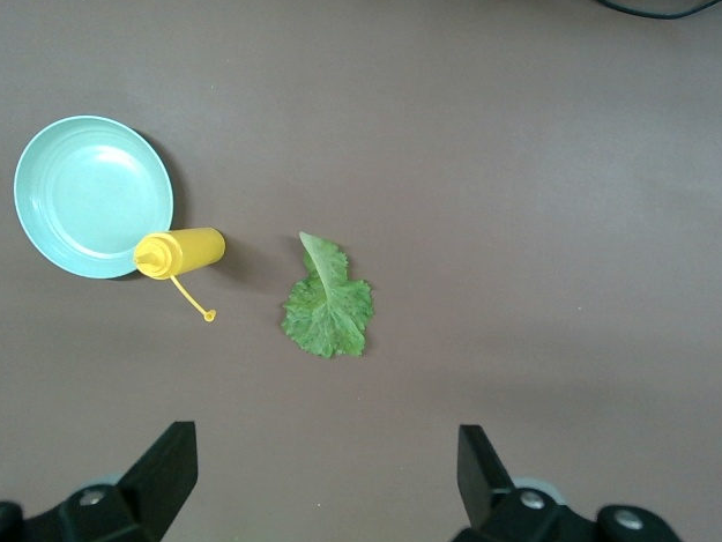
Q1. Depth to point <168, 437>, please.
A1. ~0.135 m.

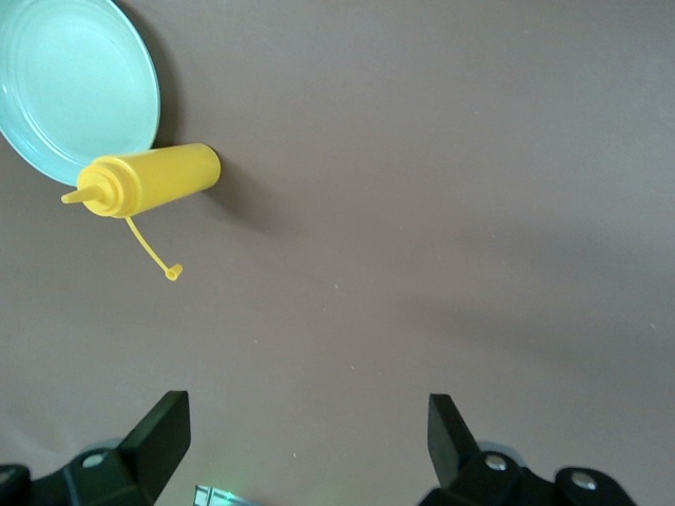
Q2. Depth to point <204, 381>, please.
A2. ~0.532 m.

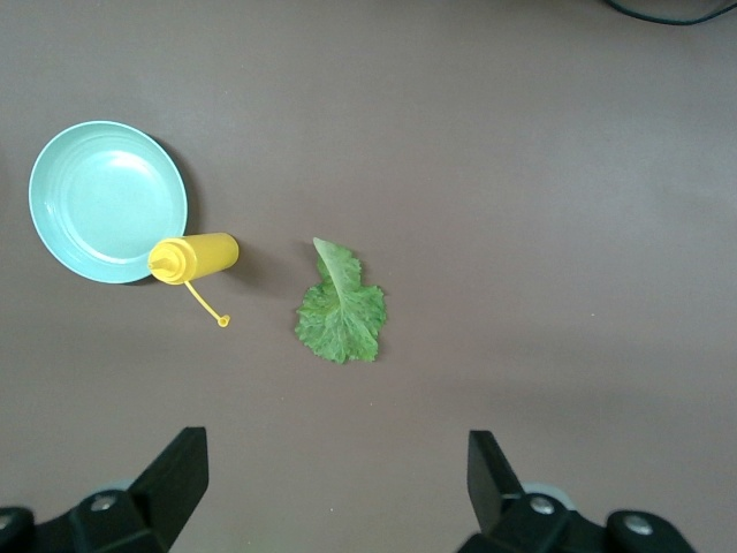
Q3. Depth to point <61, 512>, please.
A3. ~0.643 m.

